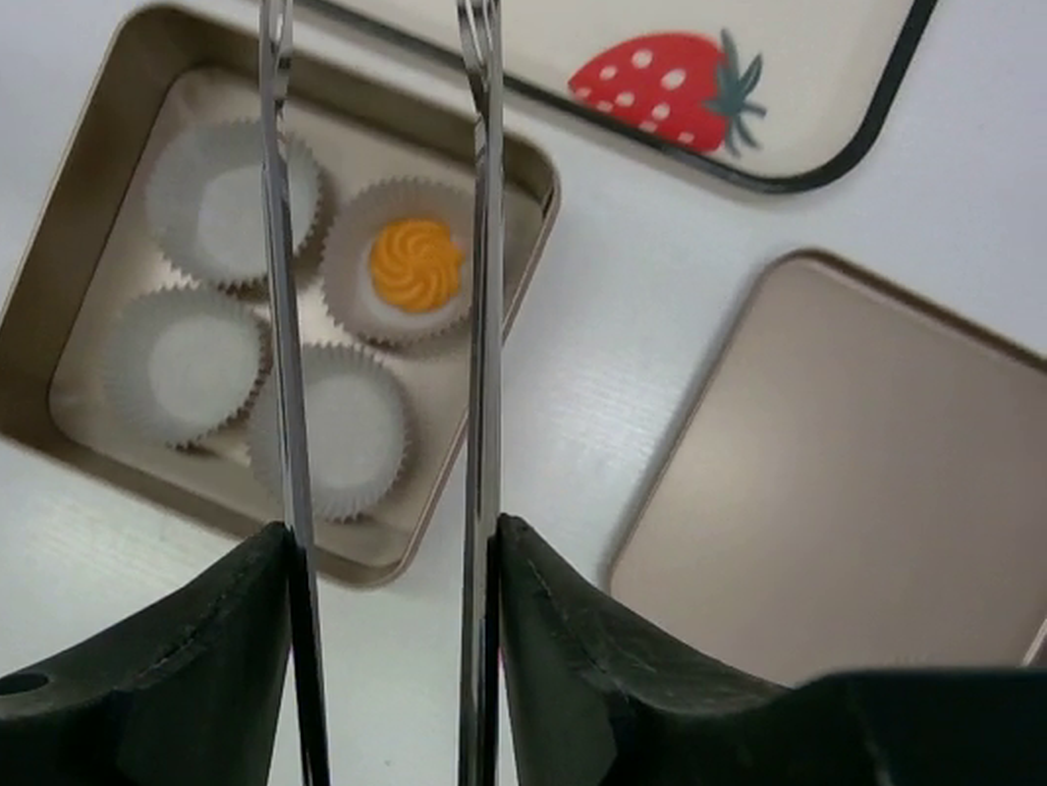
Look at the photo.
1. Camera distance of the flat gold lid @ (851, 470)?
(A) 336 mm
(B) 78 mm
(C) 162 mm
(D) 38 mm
A
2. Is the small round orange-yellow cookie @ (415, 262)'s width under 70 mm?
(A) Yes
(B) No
A
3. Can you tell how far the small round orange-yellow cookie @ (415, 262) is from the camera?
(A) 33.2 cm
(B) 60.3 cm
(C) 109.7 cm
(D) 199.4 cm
A
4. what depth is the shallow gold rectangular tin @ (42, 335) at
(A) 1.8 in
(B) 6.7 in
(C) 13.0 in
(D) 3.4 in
C
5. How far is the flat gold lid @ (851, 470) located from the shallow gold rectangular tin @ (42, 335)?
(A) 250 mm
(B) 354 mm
B
